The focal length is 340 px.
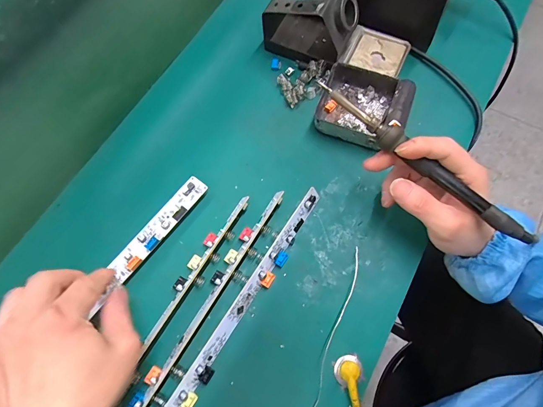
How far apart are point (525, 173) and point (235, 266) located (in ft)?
3.811

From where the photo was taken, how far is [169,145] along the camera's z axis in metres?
0.365

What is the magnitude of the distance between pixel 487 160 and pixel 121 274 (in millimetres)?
1181

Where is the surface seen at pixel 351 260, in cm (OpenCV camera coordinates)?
(7.8, 5.5, 32.2)

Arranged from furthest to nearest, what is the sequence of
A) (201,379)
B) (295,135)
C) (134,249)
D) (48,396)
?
1. (295,135)
2. (134,249)
3. (201,379)
4. (48,396)

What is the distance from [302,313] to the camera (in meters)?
0.309

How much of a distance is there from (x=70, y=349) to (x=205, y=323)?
0.394 feet

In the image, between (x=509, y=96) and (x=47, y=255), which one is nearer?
(x=47, y=255)

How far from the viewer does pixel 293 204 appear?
0.345m

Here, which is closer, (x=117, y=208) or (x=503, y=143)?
(x=117, y=208)

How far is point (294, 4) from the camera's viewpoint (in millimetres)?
350

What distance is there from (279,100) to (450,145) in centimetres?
19.9

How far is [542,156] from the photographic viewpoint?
3.496 feet

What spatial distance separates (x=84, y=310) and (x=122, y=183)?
15.8cm

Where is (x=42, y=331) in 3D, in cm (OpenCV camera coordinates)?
(-13.5, 7.6, 20.9)

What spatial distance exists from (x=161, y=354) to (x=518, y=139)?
1293 mm

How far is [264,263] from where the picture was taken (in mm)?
312

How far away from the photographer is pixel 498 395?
16.01 inches

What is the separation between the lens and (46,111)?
1.285ft

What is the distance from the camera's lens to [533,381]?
0.401 meters

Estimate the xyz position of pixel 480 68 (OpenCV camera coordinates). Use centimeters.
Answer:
(27.8, -17.9, 43.0)

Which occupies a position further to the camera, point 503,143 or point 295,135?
point 503,143

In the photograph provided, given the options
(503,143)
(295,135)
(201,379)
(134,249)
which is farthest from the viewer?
(503,143)
